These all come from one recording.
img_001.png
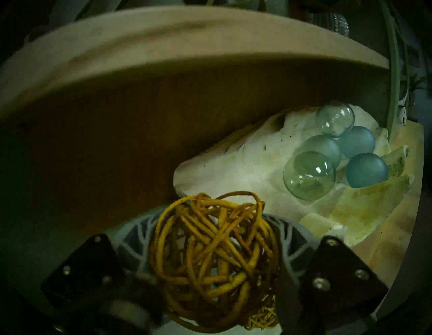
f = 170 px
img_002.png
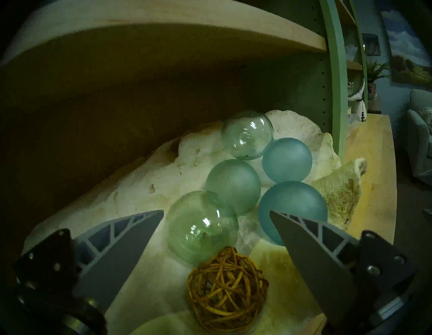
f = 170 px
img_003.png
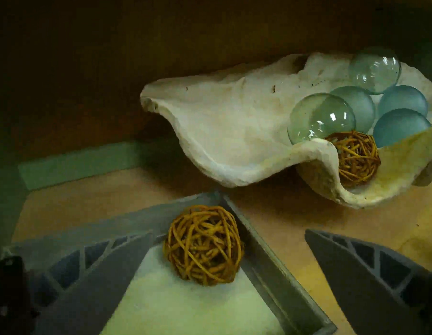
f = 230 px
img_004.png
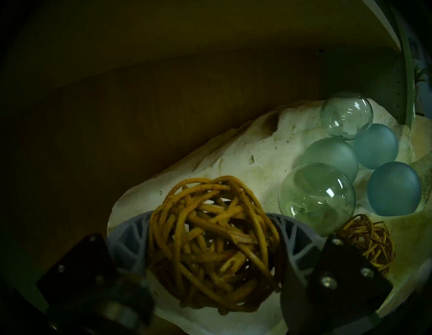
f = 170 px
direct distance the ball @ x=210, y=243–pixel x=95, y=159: 26 centimetres
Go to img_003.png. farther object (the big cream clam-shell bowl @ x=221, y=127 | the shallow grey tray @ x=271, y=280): the big cream clam-shell bowl
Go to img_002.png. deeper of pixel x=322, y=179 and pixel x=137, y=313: pixel x=322, y=179
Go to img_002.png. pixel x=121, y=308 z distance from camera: 16 centimetres
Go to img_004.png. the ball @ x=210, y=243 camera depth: 9 centimetres
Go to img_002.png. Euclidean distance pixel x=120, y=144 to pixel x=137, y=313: 30 centimetres
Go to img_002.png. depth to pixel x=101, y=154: 31 centimetres
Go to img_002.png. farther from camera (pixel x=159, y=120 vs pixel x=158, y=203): pixel x=159, y=120
